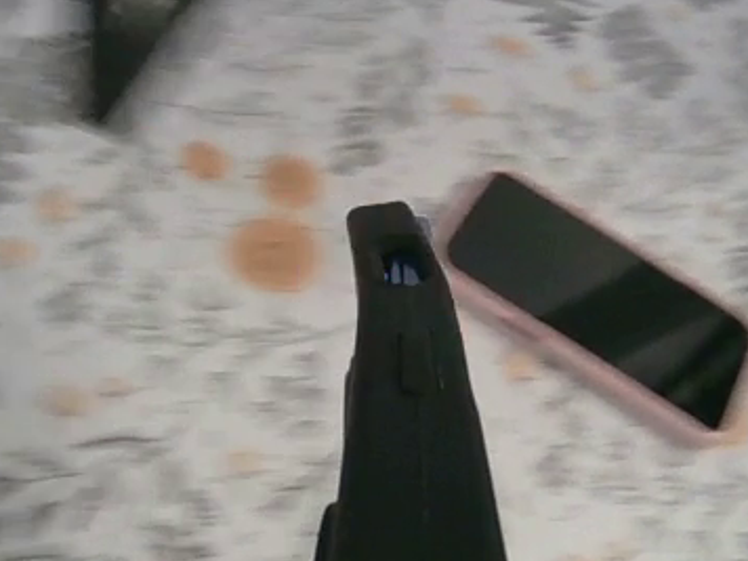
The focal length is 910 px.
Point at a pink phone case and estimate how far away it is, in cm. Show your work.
Location: (486, 305)
Edge pixels: (447, 209), (747, 401)
Size in pixels = √((747 − 447)² + (401 − 209)²) = 356 px
Physical size ≈ 15.7 cm
Distance from the camera = focal length × physical size / size in pixels = 910 × 15.7 / 356 = 40.1 cm
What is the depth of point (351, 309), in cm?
38.3
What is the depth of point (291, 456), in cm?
34.4
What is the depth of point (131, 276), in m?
0.365
